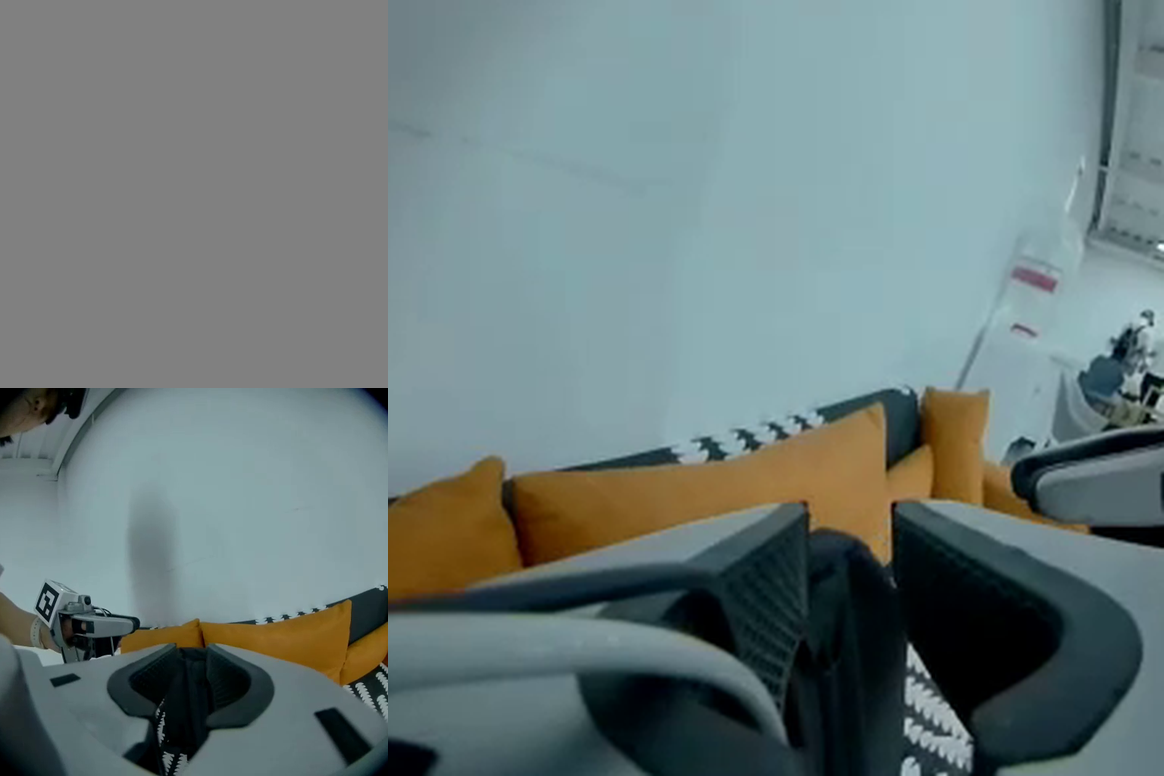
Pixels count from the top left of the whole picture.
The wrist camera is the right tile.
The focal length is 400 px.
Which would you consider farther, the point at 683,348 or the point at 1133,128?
the point at 1133,128

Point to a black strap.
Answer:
(857,692)

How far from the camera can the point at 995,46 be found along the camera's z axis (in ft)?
1.920

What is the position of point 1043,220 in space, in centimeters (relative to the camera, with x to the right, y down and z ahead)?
(105.3, -63.8, 126.0)

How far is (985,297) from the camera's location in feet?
4.296

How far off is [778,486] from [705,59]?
0.442m

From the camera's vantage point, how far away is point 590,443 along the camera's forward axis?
0.438 metres

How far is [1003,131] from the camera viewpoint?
0.806 meters

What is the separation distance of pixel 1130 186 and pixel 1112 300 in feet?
5.673

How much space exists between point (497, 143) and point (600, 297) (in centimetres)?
16.0

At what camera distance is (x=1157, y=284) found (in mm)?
3700

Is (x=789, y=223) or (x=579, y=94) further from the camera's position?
(x=789, y=223)

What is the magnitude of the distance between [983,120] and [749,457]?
2.880ft

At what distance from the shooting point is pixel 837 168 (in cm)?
48.3

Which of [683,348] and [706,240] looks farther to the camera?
[683,348]

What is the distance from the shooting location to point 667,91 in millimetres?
291

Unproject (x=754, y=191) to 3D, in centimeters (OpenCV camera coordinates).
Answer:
(-2.9, -21.9, 41.7)

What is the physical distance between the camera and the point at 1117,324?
4079 mm
